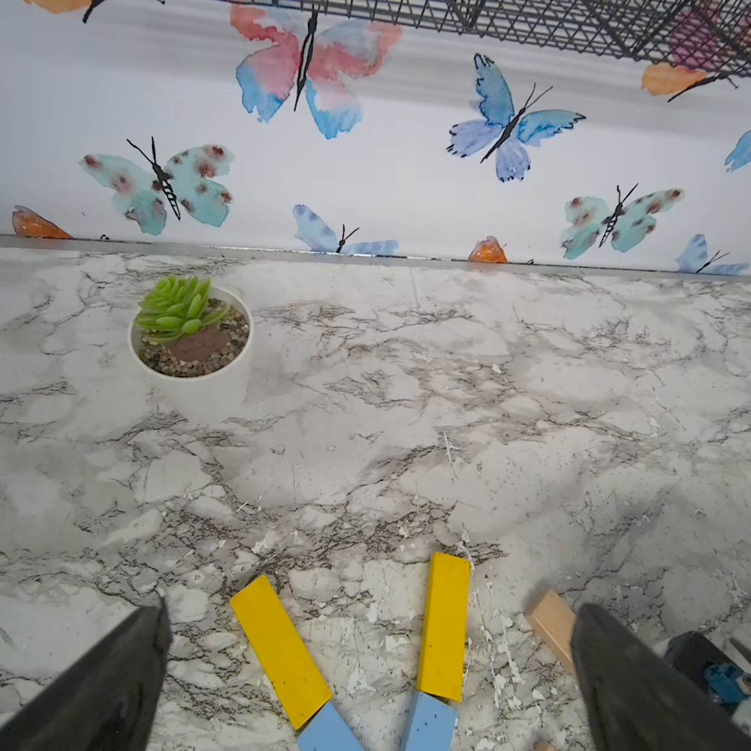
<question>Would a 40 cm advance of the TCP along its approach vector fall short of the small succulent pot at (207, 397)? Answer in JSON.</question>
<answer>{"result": false}</answer>
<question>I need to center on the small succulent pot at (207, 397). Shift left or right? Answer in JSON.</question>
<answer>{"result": "left"}</answer>
